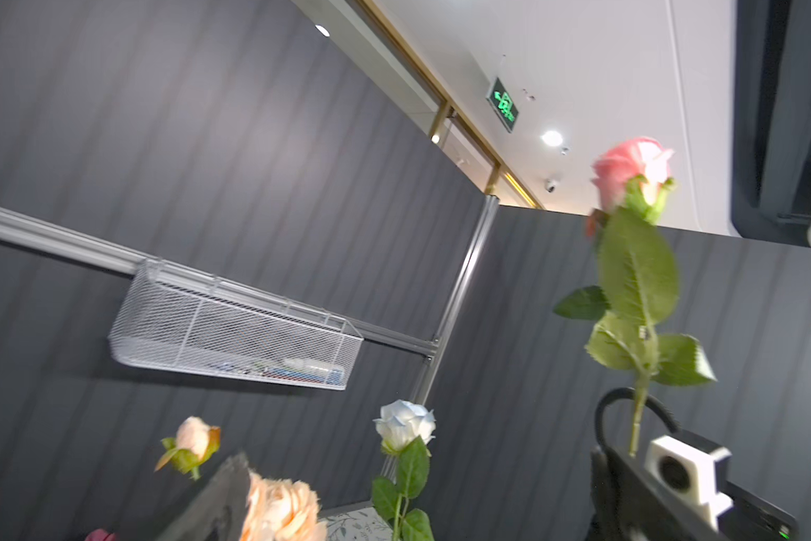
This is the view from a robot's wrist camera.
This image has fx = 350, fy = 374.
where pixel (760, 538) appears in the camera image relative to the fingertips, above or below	below
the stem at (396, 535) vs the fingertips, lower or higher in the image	lower
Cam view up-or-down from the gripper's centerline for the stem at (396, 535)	down
